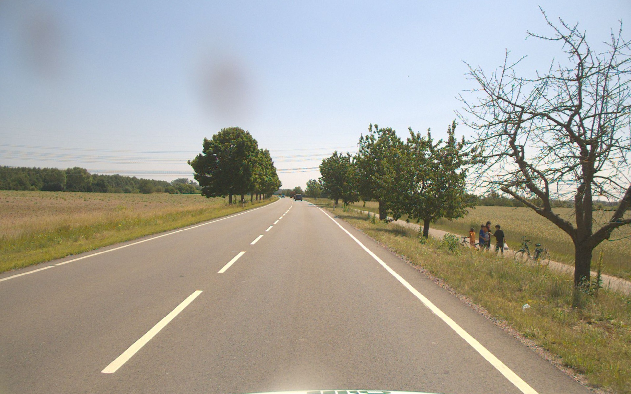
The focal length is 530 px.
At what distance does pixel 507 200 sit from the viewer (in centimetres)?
1393

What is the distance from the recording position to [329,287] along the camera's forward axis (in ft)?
29.4

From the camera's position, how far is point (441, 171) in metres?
27.3

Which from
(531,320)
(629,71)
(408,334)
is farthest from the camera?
(629,71)

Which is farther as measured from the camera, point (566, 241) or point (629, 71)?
point (566, 241)

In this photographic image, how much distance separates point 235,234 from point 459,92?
11.3 meters

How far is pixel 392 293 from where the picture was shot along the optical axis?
843 cm

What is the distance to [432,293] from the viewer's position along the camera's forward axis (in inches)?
335

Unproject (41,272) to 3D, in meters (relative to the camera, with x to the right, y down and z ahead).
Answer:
(-5.27, 1.42, 10.01)

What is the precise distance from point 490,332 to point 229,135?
2463 inches

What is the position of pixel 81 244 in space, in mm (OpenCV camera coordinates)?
(-7066, 1444, 15719)

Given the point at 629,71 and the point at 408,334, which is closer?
the point at 408,334

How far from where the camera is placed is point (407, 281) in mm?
9582

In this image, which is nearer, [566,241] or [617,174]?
[617,174]

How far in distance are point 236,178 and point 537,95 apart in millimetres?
60150

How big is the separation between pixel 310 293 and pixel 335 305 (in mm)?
959

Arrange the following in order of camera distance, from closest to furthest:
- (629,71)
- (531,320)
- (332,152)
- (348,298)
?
(531,320) → (348,298) → (629,71) → (332,152)

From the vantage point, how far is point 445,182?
81.3 feet

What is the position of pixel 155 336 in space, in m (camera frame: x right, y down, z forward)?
(-1.79, 1.47, 5.74)

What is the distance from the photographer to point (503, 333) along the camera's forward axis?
6146 millimetres

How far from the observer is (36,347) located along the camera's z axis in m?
5.24

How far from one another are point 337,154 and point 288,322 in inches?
2761

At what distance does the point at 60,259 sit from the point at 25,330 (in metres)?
6.77
